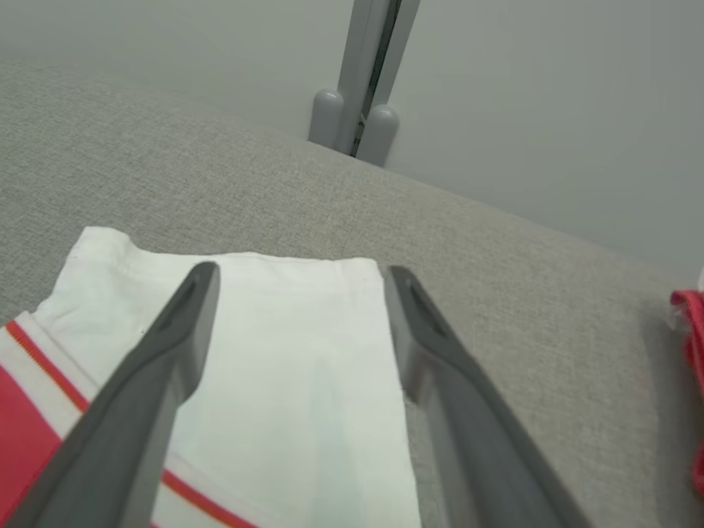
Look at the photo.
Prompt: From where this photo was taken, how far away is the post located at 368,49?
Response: 48.1 centimetres

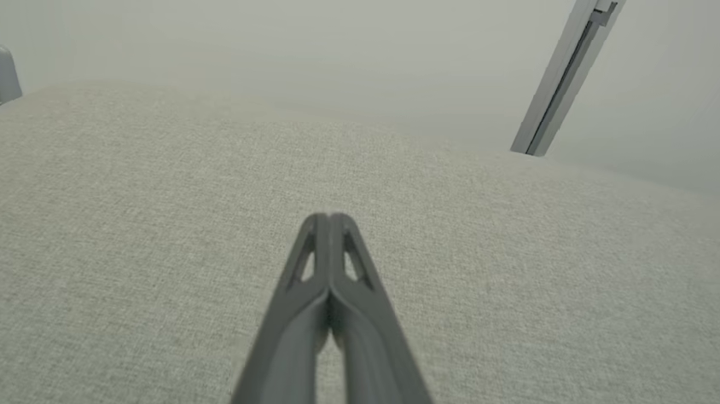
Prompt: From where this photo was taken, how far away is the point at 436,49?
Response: 69.6 centimetres

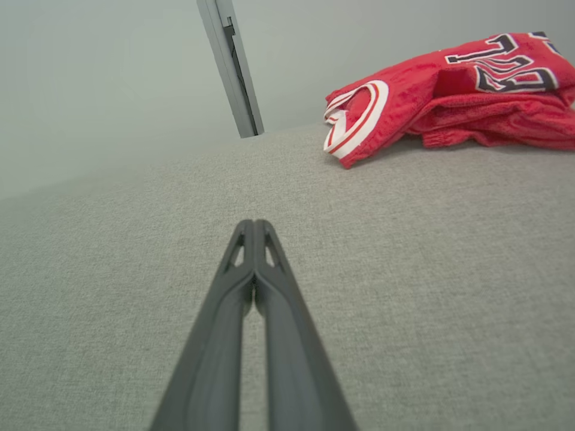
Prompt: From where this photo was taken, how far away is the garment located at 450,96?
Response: 27.0 centimetres

